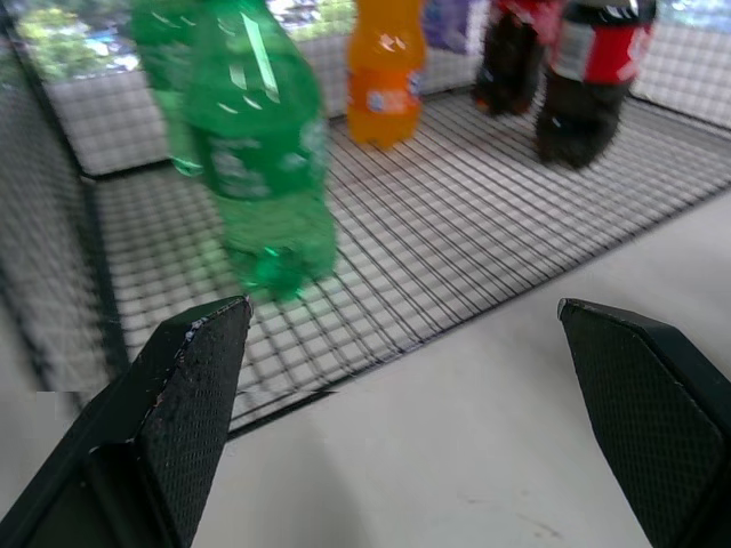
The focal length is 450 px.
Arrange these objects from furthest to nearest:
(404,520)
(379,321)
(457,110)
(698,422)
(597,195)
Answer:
(457,110) → (597,195) → (379,321) → (404,520) → (698,422)

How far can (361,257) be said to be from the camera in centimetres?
29.8

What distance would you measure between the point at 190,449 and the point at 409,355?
168mm

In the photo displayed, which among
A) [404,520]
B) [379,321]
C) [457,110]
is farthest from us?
[457,110]

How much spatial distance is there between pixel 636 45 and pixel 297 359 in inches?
11.68

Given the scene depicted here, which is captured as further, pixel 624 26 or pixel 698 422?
pixel 624 26

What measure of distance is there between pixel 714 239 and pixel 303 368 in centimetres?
27.4

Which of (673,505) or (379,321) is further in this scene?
(379,321)

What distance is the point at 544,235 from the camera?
0.990ft

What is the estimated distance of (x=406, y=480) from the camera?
17.8cm

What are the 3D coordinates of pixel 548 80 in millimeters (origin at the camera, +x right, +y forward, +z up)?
(137, 332, 146)

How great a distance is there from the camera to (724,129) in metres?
0.410

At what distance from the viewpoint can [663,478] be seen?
0.220ft

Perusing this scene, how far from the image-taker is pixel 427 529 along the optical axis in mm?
164

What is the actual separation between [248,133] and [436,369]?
13.8 cm

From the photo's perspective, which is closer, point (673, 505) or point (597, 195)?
point (673, 505)

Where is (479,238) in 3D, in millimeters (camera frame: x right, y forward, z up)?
(77, 304, 26)

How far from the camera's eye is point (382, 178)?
0.377m

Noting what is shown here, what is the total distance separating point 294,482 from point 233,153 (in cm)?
13.8

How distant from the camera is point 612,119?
0.333 metres

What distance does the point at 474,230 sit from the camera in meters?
0.312

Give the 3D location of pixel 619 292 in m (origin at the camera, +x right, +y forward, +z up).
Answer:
(0.145, 0.254, -0.009)

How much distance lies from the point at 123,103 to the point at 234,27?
0.747ft
